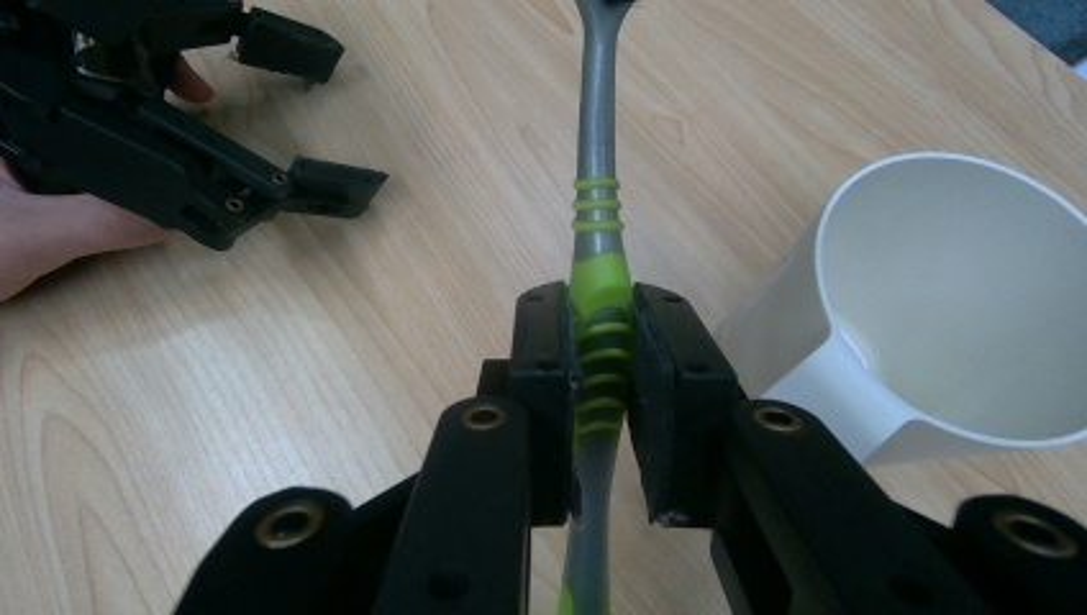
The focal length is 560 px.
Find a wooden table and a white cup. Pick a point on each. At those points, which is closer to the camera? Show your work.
Wooden table: pixel (388, 336), depth ~ 22.4 cm
White cup: pixel (957, 319), depth ~ 17.5 cm
Comparison: 17.5 < 22.4
Closer: white cup
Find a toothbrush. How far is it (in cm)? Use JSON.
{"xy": [596, 193], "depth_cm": 10.0}
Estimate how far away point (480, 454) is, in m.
0.066
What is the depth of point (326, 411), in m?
0.213
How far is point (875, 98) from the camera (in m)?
0.271
